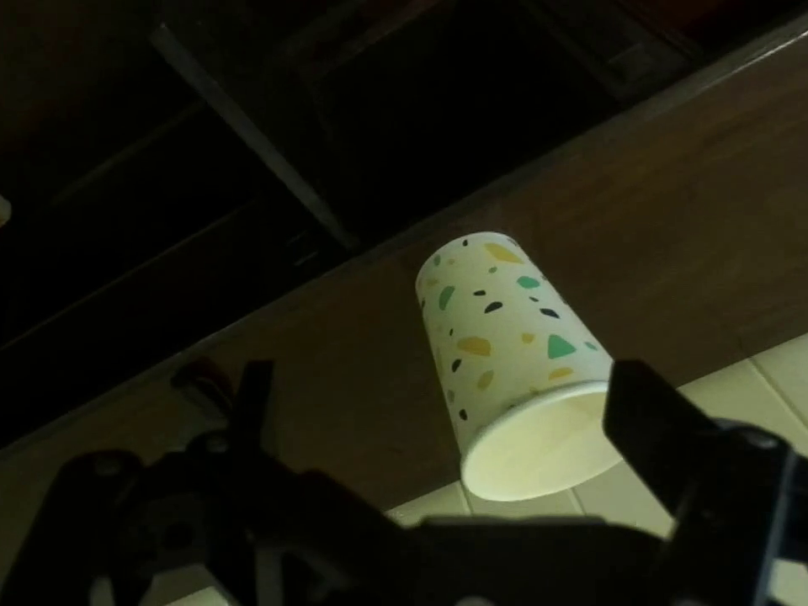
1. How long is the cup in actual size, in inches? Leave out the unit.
5.0
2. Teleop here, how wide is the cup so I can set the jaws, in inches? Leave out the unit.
2.7
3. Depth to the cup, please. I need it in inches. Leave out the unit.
9.7
